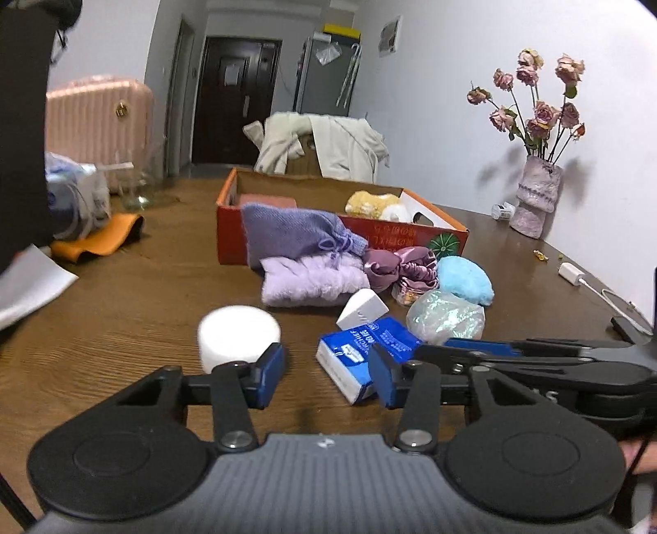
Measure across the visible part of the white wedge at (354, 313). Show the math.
Actual size ≈ 4.4 cm
Edge pixels: (337, 326), (379, 297)
Size in pixels = sqrt((379 - 337)^2 + (326 - 297)^2) = 51 px
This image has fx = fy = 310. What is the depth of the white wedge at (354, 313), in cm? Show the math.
Depth = focal length * actual size / size in pixels = 310 * 4.4 / 51 = 26.7 cm
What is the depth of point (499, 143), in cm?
97.8
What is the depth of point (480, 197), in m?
1.110
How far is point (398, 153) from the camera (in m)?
1.831
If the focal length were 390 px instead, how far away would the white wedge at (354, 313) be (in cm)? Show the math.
Depth = focal length * actual size / size in pixels = 390 * 4.4 / 51 = 33.6 cm
